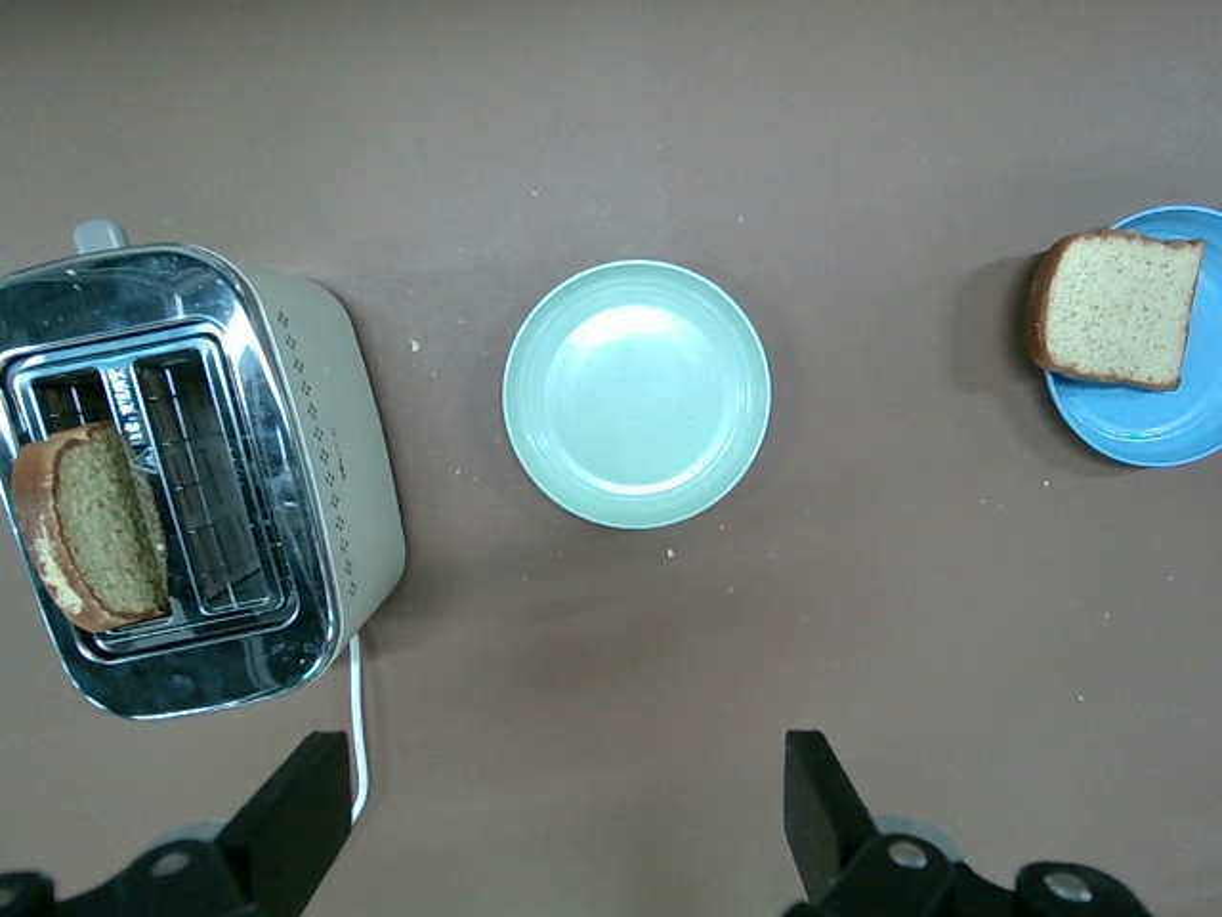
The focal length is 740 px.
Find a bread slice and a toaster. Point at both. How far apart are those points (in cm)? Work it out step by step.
Bread slice: pixel (1114, 291), depth ≈ 54.2 cm
Toaster: pixel (222, 363), depth ≈ 37.8 cm
Offset across the image ≈ 57.6 cm
Depth offset = 54.2 - 37.8 = 16.4 cm
Distance = sqrt(offset across the image^2 + depth offset^2) = sqrt(57.6^2 + 16.4^2) = 59.9 cm
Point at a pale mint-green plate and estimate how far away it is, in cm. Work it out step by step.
Location: (638, 390)
Opposite edges: (542, 489), (731, 300)
Apparent size = sqrt((731 - 542)^2 + (489 - 300)^2) = 267 px
Actual size ≈ 19.9 cm
Depth = focal length * actual size / apparent size = 740 * 19.9 / 267 = 55.2 cm
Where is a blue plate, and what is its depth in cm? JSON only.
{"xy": [1135, 425], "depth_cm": 58.7}
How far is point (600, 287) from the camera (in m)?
0.546
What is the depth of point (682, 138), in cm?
54.9
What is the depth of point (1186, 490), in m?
0.608
